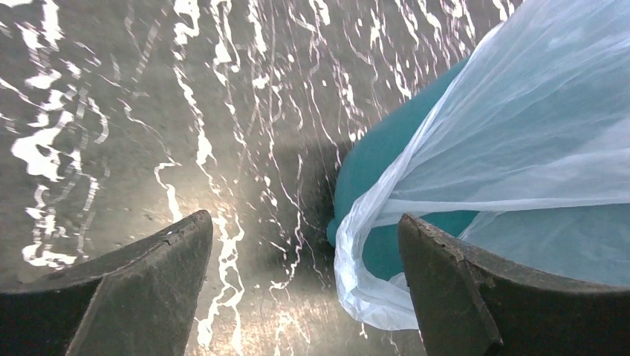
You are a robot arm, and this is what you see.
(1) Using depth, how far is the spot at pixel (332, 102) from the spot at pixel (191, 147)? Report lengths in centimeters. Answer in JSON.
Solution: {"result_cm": 17.6}
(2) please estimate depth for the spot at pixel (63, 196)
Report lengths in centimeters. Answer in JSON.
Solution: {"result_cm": 24.8}
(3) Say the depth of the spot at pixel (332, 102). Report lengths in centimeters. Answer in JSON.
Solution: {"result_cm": 38.8}
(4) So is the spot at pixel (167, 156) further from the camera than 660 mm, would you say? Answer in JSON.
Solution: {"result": false}
